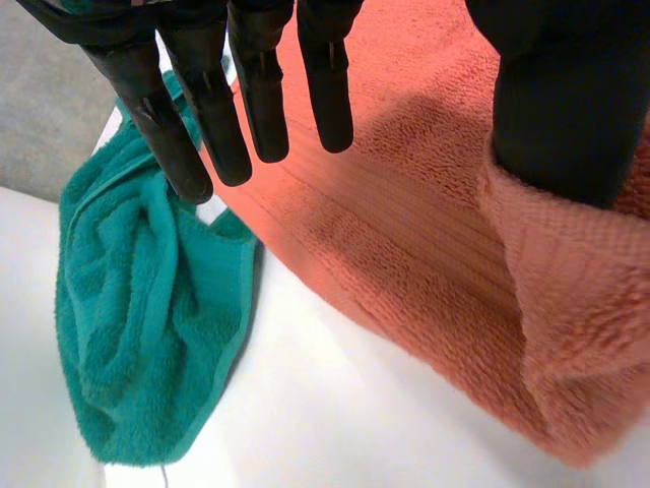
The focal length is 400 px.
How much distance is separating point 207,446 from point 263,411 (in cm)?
5.1

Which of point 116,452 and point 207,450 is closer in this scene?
point 207,450

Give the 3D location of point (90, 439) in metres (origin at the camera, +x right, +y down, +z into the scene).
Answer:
(-0.164, 0.134, 0.276)

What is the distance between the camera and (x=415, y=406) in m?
0.153

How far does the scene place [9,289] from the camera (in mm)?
459

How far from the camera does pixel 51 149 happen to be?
2.097 feet

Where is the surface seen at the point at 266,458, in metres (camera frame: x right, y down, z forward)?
(-0.029, 0.103, 0.194)

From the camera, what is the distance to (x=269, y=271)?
9.01 inches

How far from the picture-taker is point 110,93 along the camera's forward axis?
25.21 inches

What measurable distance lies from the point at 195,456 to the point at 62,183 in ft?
2.039

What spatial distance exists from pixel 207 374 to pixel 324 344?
9.1 centimetres

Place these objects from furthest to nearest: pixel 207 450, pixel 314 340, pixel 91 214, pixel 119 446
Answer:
pixel 91 214
pixel 119 446
pixel 207 450
pixel 314 340

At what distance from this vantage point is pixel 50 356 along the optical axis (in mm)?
410

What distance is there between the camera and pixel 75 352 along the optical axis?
0.972 ft

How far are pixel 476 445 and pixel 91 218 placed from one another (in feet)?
0.960

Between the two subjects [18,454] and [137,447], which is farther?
[18,454]

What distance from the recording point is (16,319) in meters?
0.428

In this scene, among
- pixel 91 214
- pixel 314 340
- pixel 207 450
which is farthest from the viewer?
pixel 91 214

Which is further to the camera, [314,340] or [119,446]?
[119,446]

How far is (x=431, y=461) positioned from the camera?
0.143 metres

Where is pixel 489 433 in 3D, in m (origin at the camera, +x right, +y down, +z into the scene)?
(0.055, 0.063, 0.134)

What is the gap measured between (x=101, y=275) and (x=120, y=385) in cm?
8.1

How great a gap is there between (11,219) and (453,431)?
2.170 ft
